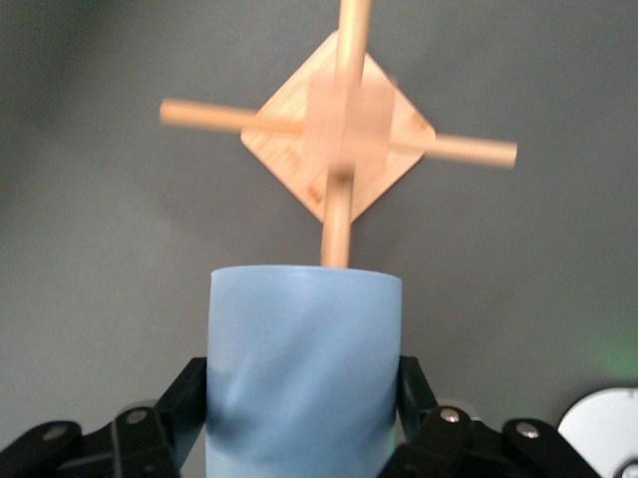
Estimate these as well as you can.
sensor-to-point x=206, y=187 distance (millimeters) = 456
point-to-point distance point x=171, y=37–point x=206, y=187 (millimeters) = 166
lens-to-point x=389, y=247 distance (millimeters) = 469
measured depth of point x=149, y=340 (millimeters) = 506
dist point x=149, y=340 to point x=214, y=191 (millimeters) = 220
